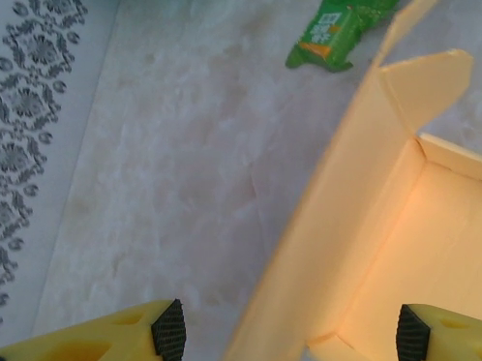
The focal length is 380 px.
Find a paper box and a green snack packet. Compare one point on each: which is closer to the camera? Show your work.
Paper box: at (406, 218), depth ≈ 26.1 cm
Green snack packet: at (350, 11), depth ≈ 29.1 cm
Compare the depths: 26.1 < 29.1
Closer: paper box
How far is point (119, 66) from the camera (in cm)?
44.7
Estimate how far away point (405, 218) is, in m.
0.261
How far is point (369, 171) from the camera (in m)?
0.189
